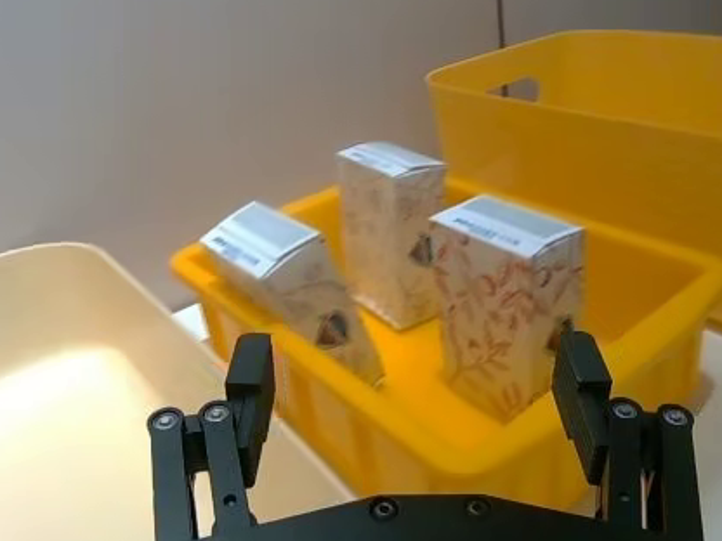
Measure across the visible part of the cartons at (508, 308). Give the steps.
True span: about 6.7 cm
Endpoints: (439, 308), (580, 308)
Span in the image = 580 - 439 = 141 px
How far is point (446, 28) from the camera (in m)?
0.560
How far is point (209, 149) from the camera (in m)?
0.462
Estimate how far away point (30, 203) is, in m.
0.402
